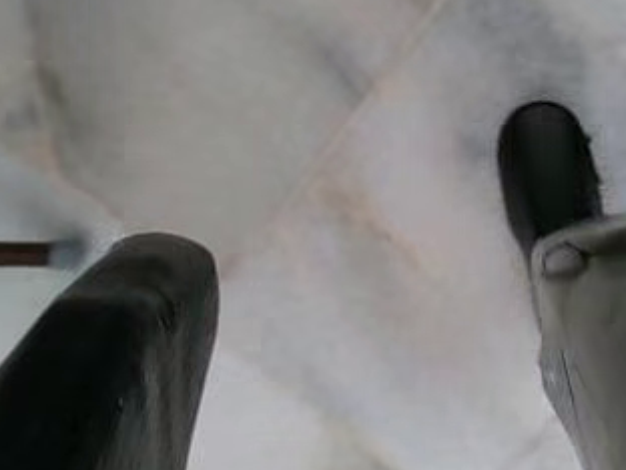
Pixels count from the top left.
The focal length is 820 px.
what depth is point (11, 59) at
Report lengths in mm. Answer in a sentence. Seen from the camera, point (11, 59) lies at a depth of 675 mm.
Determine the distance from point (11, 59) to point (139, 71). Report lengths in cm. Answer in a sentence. The Euclidean distance from point (11, 59) to point (139, 71) measures 11 cm.
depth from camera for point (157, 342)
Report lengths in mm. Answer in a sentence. The distance from the camera to point (157, 342) is 79 mm.
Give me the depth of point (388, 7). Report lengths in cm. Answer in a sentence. Measured from the camera, point (388, 7) is 61 cm away.
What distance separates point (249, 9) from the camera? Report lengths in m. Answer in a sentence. From where the picture was taken, point (249, 9) is about 0.63 m away.
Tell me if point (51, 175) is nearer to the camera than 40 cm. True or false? false
